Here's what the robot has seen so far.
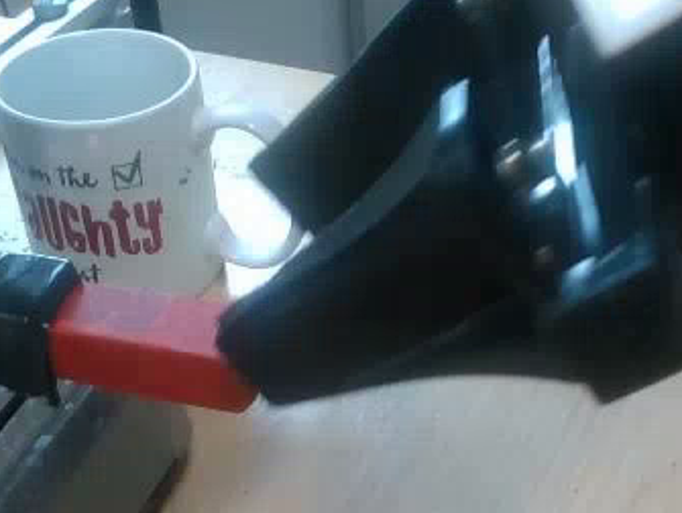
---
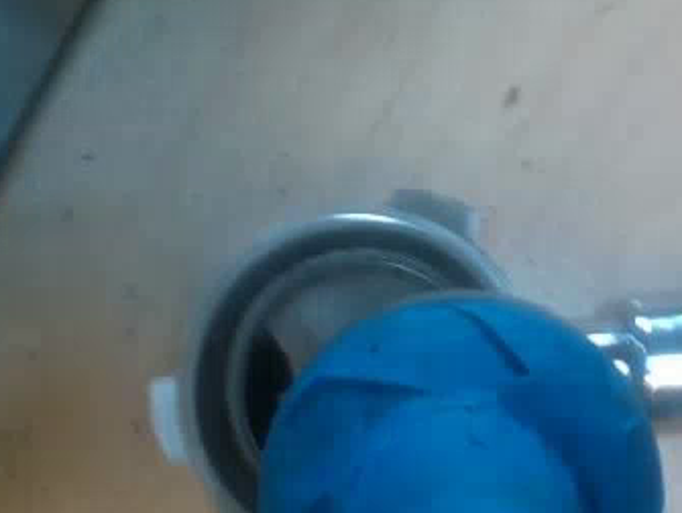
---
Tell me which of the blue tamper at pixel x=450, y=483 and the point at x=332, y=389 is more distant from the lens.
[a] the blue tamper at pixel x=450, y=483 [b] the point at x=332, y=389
b

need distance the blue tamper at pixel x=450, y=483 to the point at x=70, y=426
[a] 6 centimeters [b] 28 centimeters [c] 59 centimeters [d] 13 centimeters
d

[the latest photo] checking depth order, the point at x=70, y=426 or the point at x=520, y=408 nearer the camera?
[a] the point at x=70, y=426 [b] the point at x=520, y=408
b

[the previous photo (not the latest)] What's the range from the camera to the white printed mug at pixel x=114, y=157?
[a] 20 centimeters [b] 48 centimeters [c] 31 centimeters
b

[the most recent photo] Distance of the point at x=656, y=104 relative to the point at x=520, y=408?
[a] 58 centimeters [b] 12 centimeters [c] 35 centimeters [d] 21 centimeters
b

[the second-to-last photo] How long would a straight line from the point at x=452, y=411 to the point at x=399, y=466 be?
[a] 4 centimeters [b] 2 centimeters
a

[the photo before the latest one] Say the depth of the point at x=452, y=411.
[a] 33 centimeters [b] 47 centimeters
b

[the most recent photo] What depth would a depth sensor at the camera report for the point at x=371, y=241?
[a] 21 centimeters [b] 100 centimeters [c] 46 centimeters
a

